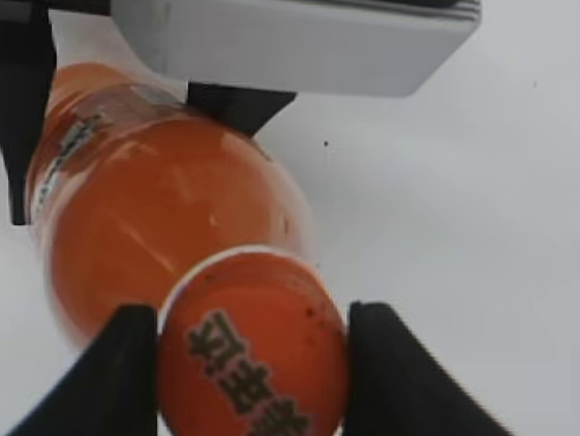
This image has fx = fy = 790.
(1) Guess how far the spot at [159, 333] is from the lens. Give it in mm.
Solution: 113
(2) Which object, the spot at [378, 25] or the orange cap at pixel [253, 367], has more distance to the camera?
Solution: spot at [378, 25]
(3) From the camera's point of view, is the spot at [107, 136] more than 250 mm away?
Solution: nope
